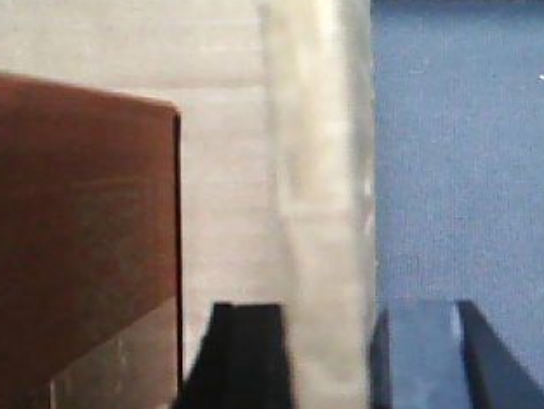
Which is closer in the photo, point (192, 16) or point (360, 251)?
point (360, 251)

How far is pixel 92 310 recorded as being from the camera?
182 millimetres

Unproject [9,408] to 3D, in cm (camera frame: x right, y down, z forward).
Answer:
(-4.2, 3.3, 14.7)

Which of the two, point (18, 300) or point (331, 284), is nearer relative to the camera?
point (331, 284)

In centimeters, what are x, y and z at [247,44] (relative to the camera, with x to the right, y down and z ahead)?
(-0.8, -5.0, 26.9)

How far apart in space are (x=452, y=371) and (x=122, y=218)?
0.396 feet

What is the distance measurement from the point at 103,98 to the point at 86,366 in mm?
55

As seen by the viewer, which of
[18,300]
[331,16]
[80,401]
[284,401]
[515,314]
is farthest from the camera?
[515,314]

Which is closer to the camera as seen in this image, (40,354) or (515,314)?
(40,354)

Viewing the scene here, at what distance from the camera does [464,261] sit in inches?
22.63

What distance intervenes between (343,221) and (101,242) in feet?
0.388

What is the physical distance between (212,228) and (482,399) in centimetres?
18.7

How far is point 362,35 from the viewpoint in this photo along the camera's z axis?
0.102 meters

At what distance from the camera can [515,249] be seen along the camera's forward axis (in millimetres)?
572

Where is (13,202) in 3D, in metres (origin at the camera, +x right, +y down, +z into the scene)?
(-0.041, -0.001, 0.142)

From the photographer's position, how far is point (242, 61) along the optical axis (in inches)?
10.60

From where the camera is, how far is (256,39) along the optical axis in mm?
270

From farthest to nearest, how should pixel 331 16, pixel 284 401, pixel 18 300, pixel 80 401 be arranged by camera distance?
pixel 80 401, pixel 18 300, pixel 284 401, pixel 331 16

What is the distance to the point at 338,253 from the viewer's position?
75 mm

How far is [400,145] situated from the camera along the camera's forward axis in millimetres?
601

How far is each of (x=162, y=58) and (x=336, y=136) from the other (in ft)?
0.672

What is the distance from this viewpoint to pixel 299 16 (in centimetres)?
7.2

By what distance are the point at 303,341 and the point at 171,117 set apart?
0.614 ft
